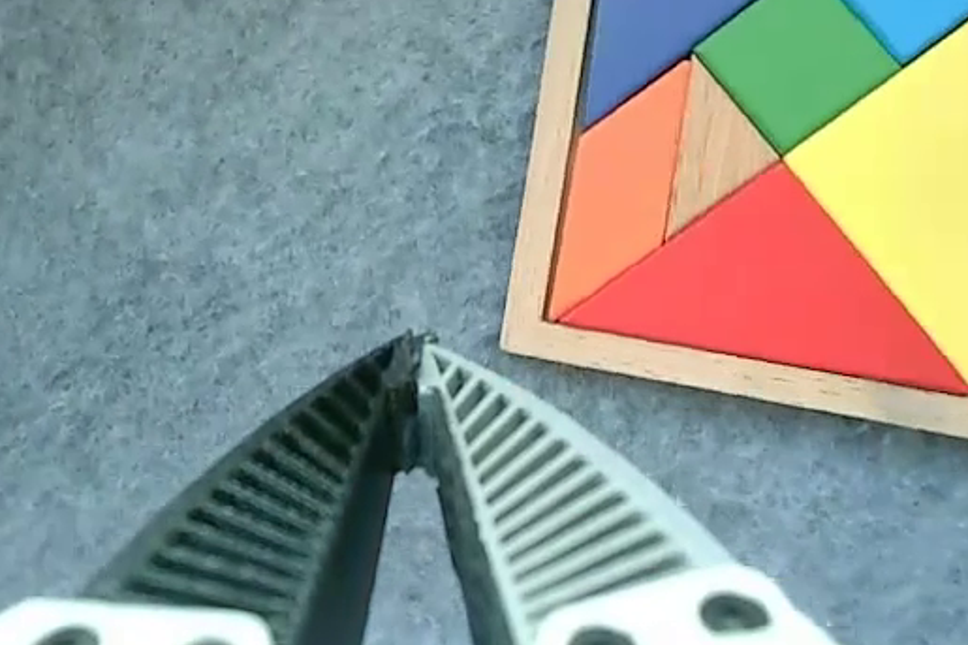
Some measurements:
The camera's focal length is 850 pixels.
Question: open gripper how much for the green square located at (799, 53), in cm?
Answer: ~3.5 cm

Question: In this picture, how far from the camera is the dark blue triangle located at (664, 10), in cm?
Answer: ~22.0 cm

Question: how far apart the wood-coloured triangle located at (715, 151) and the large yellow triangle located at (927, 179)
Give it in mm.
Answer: ~48 mm

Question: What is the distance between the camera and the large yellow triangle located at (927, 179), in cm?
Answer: ~20.1 cm

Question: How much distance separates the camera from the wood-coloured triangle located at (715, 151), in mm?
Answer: ~213 mm

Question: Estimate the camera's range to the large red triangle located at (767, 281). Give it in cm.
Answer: ~20.5 cm

